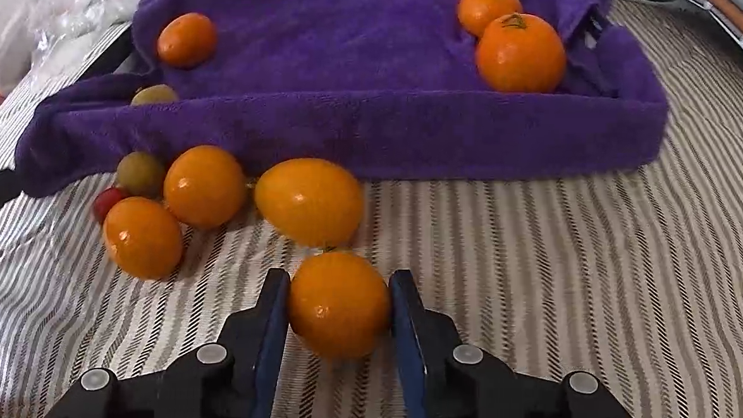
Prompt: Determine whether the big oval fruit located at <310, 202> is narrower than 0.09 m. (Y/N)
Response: Y.

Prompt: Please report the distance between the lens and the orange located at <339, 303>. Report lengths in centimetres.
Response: Looks like 9.9 cm.

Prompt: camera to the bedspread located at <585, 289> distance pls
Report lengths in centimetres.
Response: Depth: 11.5 cm.

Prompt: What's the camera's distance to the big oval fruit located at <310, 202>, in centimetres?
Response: Maybe 13.0 cm.

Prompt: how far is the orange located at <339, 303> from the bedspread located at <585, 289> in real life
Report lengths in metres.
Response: roughly 0.089 m

